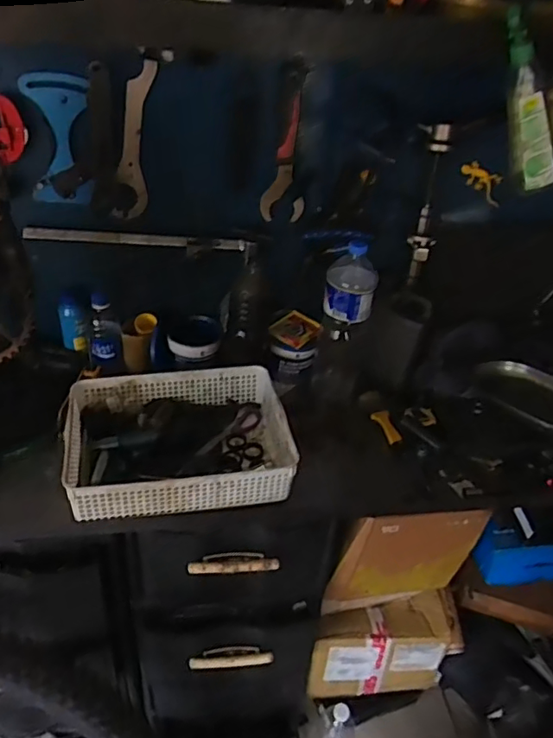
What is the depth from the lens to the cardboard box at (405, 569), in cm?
106.4
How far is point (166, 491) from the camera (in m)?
0.855
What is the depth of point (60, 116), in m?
0.879
